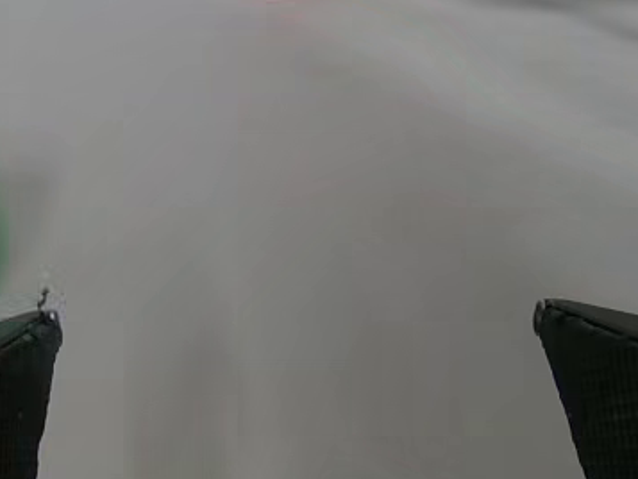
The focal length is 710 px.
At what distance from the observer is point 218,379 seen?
164 millimetres

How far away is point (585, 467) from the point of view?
9.2 centimetres

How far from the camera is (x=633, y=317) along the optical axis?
9.2 cm

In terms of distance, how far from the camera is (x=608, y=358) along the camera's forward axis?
8.8 centimetres

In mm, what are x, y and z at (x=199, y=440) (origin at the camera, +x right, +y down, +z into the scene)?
(-26, 44, 151)

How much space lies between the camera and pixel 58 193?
0.724 feet

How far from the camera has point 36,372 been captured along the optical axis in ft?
0.285

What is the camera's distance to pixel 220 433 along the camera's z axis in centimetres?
15.3

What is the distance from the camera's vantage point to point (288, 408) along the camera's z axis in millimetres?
158

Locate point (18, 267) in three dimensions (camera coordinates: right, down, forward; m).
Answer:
(-0.087, 0.008, 0.196)

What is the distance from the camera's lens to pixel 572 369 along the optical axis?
0.316 feet
